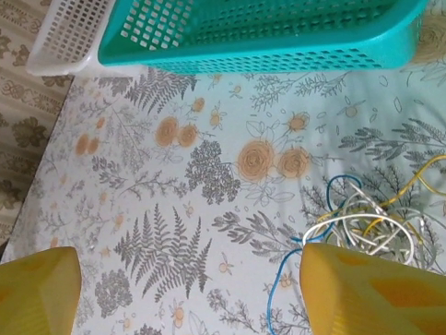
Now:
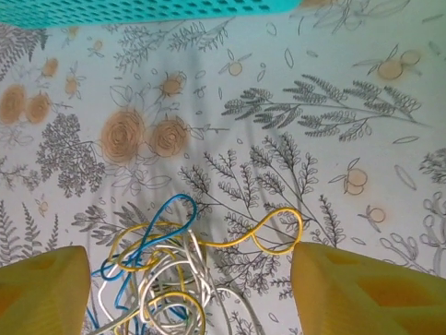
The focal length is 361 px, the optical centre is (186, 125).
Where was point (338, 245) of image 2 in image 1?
[436, 257]
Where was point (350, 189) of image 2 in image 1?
out of view
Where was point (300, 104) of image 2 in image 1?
[406, 142]
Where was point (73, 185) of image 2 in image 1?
[214, 196]
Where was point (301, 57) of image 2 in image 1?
[409, 104]
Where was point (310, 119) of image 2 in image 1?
[414, 154]
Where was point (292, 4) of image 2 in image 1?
[401, 62]
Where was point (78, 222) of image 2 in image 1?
[217, 224]
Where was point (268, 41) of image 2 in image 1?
[380, 91]
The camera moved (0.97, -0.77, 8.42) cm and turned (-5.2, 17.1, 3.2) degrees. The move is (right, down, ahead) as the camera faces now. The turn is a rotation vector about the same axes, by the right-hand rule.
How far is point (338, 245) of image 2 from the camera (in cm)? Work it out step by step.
In image 1: (436, 257)
Lens distortion: too large to triangulate
Depth ≈ 18.2 cm
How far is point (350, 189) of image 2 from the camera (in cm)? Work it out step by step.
In image 1: out of view, so can't triangulate
Depth ≈ 18.6 cm
